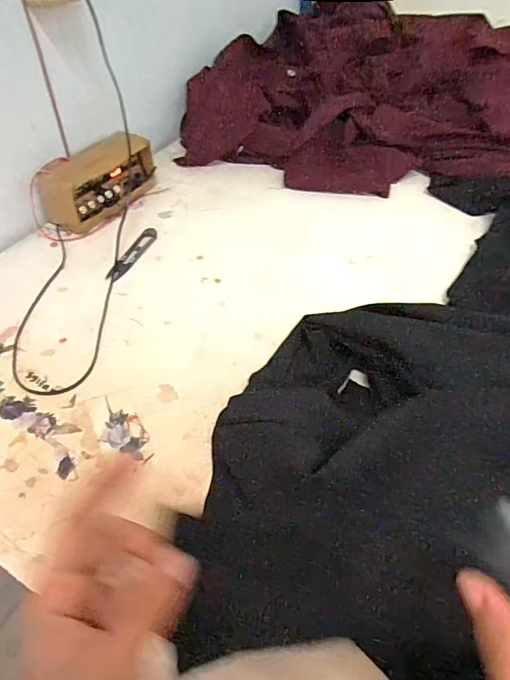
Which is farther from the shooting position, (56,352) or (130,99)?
(130,99)

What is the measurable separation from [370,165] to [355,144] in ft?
0.153

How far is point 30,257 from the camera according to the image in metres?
0.625

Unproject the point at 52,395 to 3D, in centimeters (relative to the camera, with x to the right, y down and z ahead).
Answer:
(-21.7, 5.9, 47.6)

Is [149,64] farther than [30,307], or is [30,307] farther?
[149,64]

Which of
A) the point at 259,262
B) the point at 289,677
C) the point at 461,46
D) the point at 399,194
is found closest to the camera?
the point at 289,677

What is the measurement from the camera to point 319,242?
669 millimetres

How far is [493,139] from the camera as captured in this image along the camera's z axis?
2.464 ft

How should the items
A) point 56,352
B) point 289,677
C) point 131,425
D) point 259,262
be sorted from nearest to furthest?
point 289,677 → point 131,425 → point 56,352 → point 259,262

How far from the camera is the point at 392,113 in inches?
31.64

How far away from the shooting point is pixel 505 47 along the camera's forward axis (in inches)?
33.38

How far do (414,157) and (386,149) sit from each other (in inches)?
1.92

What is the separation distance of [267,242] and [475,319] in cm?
30.4

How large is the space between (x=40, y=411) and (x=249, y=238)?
0.379 m

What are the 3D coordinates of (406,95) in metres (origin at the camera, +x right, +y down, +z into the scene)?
(0.263, -0.427, 0.819)

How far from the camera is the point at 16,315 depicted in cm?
54.7

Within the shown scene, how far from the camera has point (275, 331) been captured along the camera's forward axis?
1.814 ft

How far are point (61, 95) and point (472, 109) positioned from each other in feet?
2.135

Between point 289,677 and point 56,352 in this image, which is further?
point 56,352

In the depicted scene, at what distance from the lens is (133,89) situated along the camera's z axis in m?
0.791

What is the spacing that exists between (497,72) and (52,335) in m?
0.833

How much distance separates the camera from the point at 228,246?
2.177 feet

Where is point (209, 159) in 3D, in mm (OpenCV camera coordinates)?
(-82, -319, 809)
